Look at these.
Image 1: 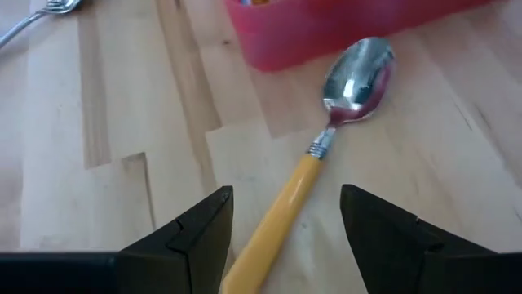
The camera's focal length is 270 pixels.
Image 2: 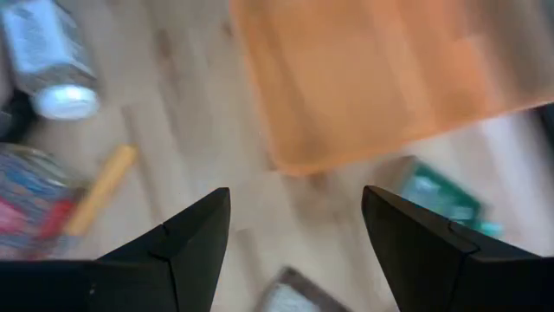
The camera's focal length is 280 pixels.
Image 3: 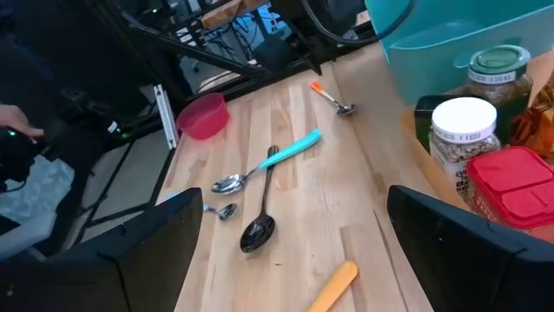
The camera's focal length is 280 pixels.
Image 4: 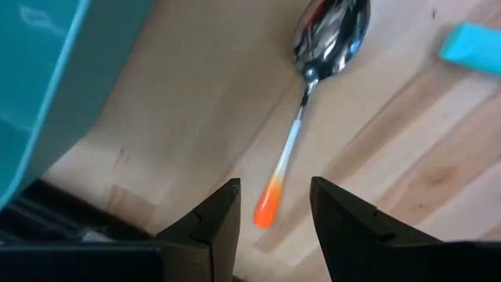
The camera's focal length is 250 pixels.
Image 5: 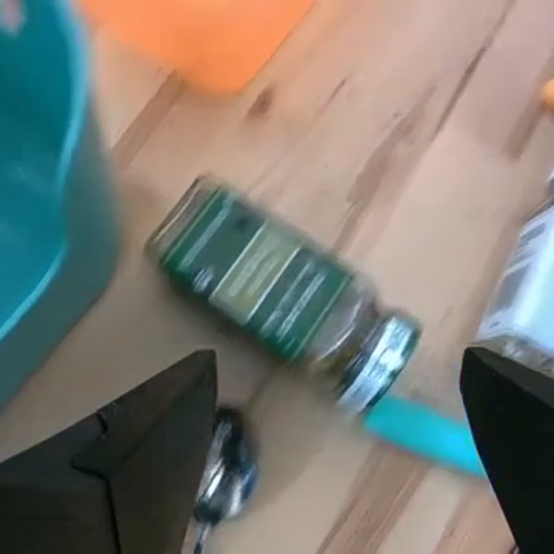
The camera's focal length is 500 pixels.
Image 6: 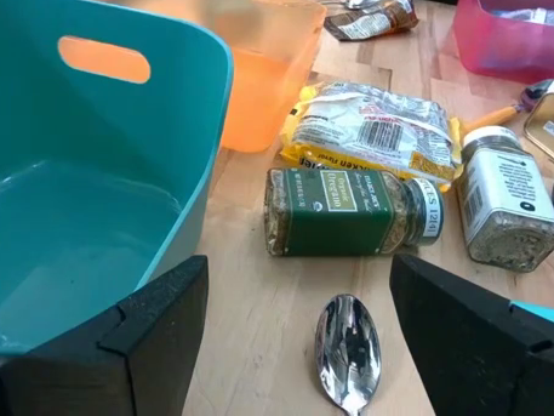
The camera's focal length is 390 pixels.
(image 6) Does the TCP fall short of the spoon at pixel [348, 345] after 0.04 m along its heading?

yes

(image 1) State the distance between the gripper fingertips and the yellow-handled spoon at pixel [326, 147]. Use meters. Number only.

0.075

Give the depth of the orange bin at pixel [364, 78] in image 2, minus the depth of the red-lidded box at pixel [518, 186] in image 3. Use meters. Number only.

0.093

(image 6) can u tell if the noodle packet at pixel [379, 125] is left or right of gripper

right

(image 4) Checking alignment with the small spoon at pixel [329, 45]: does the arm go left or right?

right

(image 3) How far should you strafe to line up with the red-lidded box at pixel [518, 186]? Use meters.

0.163 right

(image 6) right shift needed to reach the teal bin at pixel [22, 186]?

no

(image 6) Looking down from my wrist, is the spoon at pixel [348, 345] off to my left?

no

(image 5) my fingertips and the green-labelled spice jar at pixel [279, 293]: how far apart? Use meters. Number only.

0.081

